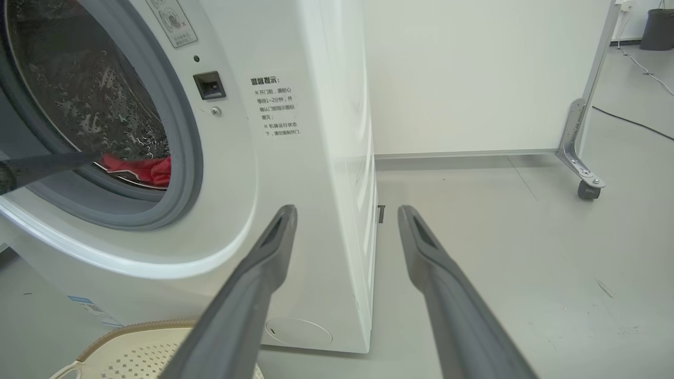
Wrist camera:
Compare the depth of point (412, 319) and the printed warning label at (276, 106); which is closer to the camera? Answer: the printed warning label at (276, 106)
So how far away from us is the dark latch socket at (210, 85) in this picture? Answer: 21.4 centimetres
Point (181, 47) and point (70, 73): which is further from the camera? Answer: point (70, 73)
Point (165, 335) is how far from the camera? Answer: 40.7 centimetres
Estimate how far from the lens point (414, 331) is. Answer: 47.7 centimetres
